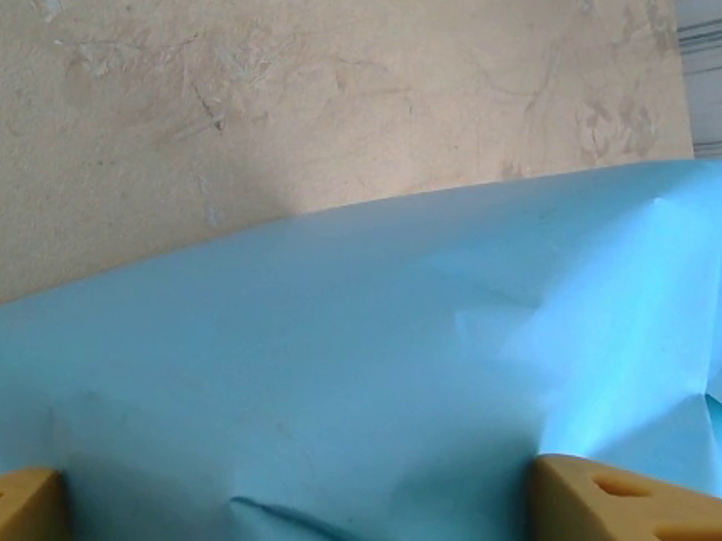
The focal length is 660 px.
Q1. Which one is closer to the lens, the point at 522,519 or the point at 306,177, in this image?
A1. Looks like the point at 522,519.

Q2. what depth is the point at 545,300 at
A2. The depth is 4.3 in.

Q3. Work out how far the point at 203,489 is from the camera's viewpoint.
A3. Looks like 2.9 in.

